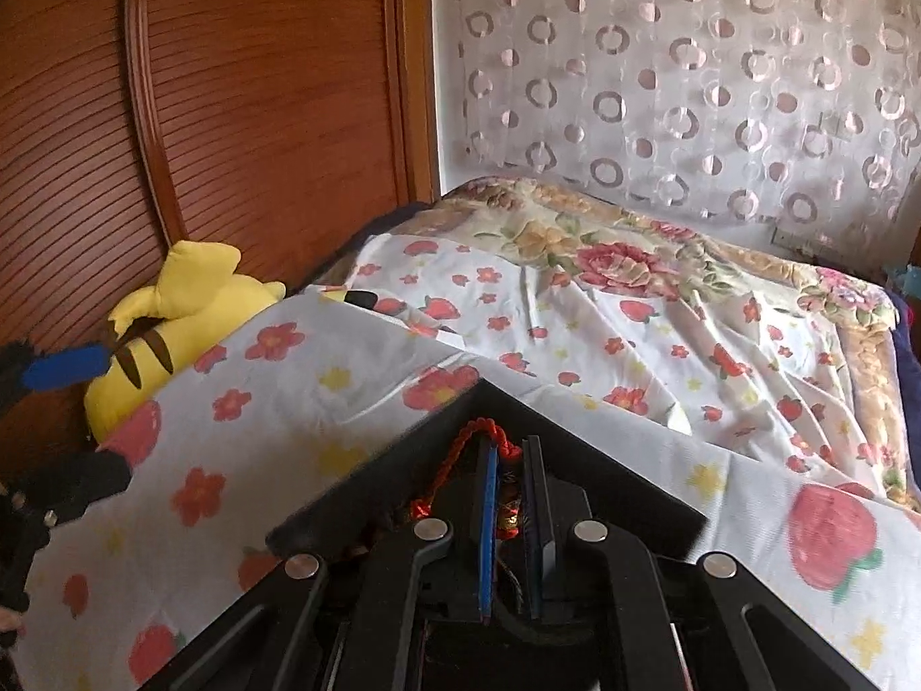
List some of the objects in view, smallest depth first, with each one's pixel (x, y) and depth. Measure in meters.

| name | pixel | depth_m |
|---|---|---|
| black open box | [404, 471] | 0.176 |
| yellow plush toy | [199, 297] | 0.485 |

